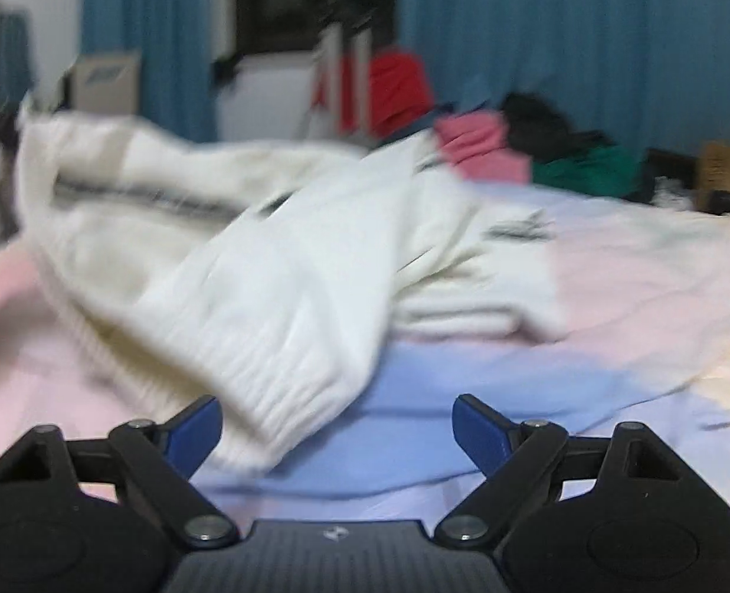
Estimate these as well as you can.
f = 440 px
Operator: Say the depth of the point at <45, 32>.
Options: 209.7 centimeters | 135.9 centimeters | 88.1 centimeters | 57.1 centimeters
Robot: 135.9 centimeters
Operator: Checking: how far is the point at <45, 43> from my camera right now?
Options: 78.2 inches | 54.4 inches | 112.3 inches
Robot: 54.4 inches
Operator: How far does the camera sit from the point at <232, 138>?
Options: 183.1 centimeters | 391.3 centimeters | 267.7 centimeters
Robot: 183.1 centimeters
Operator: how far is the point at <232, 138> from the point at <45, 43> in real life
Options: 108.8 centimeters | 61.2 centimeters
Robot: 108.8 centimeters
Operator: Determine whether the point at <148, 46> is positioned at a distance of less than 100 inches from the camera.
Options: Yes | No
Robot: Yes
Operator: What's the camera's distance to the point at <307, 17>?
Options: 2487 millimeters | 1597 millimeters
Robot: 1597 millimeters
